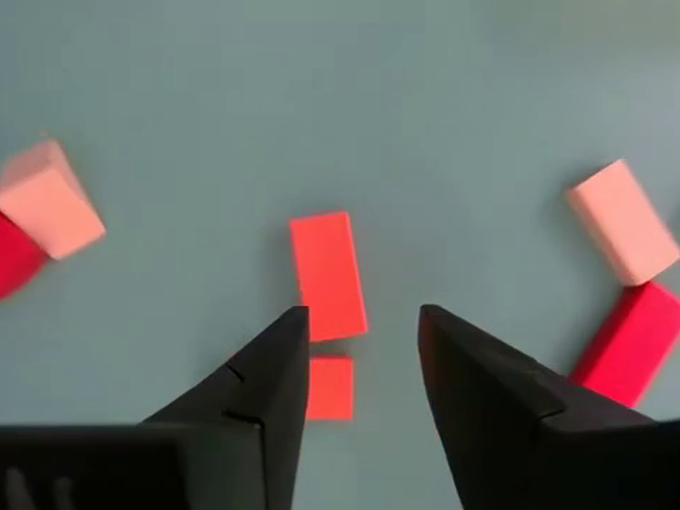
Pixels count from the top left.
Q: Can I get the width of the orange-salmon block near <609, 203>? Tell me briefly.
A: Approximately 33 mm.
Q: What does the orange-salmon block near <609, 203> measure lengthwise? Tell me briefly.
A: Roughly 61 mm at its longest.
